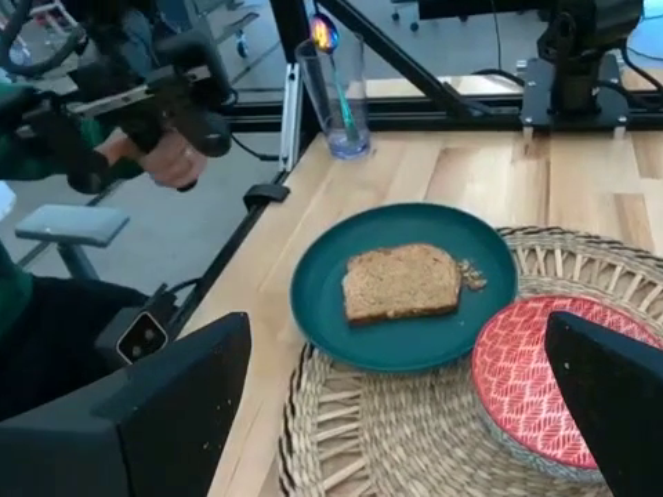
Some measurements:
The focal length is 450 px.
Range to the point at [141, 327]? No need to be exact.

0.40 meters

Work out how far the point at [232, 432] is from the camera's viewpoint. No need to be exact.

0.35 meters

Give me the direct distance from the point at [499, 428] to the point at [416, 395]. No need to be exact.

0.09 meters

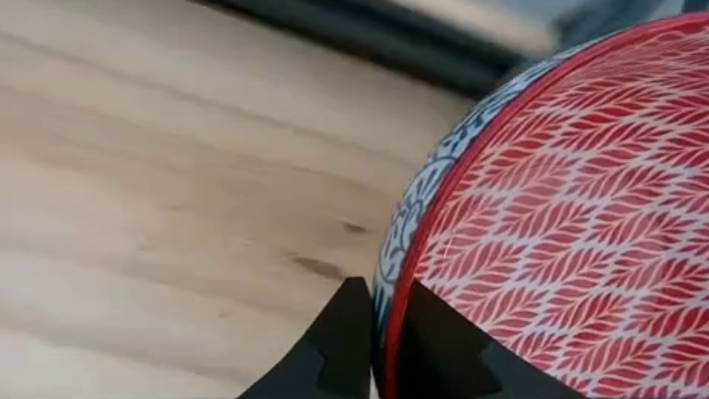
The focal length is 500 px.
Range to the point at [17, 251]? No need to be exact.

0.18 meters

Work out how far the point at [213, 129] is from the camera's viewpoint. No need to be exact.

0.19 meters

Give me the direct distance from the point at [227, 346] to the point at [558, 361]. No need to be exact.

0.12 meters

